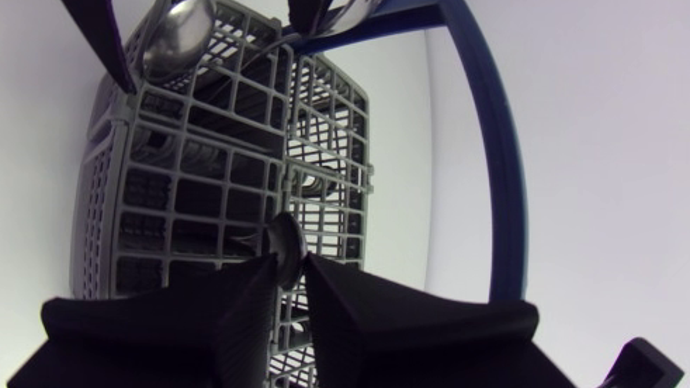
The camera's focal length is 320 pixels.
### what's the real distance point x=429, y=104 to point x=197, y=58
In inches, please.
25.7in

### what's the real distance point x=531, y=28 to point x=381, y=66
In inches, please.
16.8in

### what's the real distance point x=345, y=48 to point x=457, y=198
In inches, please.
15.1in

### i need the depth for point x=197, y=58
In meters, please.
0.095m

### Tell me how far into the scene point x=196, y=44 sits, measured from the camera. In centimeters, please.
9.2cm

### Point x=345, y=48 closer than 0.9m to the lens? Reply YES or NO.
YES

